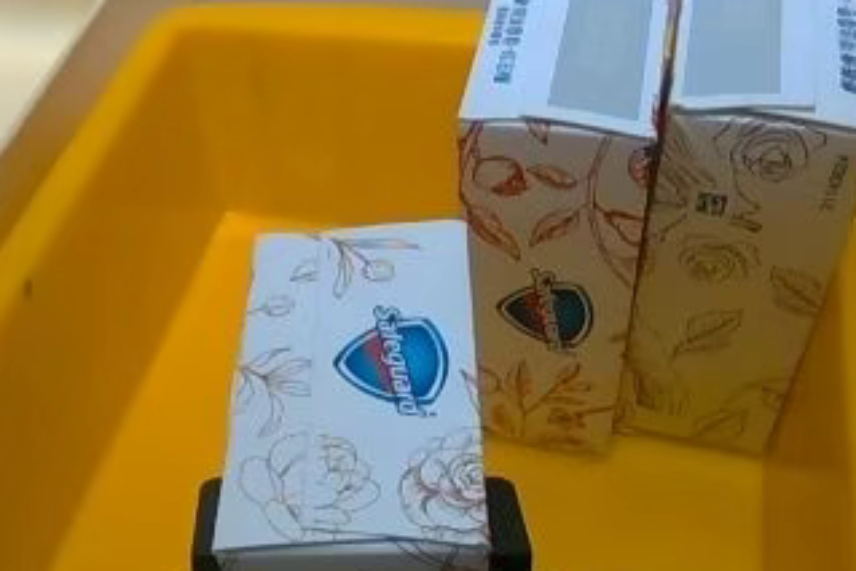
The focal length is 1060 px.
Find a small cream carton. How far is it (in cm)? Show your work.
Location: (776, 108)
Opposite edges: (654, 174), (853, 204)
Apparent size = √((853 - 654)² + (204 - 174)²) = 201 px
Physical size ≈ 3.4 cm
Distance = focal length · physical size / apparent size = 1060 · 3.4 / 201 = 17.9 cm
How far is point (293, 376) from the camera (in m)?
0.157
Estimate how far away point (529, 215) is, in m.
0.202
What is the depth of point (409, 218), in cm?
30.8
